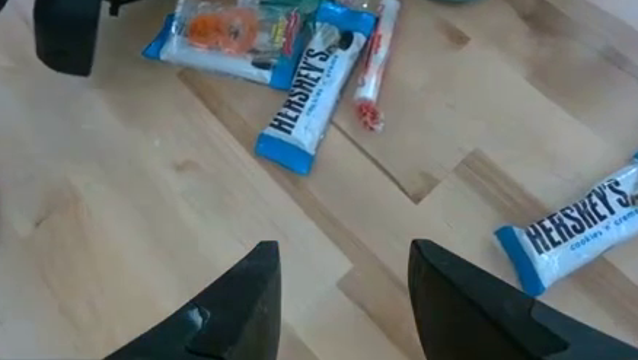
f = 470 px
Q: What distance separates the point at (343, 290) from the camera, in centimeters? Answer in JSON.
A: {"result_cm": 23.5}
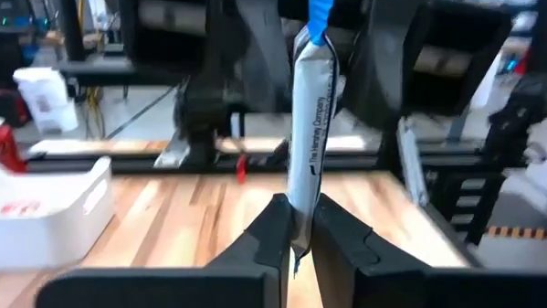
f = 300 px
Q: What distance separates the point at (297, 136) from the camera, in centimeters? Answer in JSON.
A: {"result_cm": 8.4}
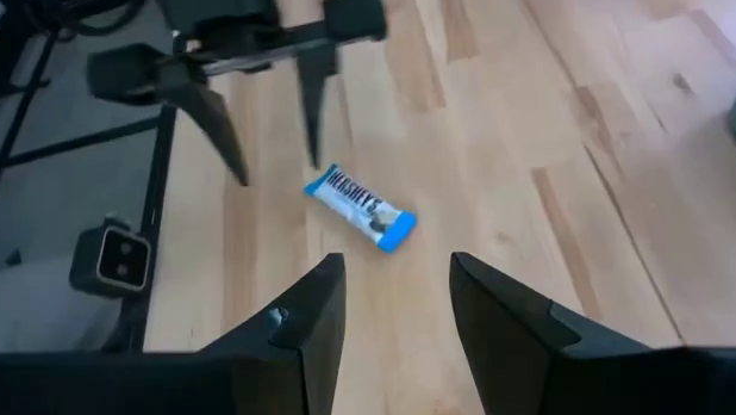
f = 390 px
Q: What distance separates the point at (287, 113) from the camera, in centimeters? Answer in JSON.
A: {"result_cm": 37.4}
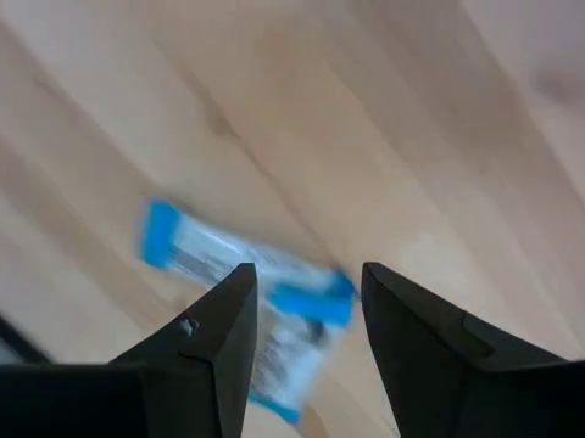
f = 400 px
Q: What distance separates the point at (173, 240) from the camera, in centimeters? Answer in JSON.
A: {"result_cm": 17.1}
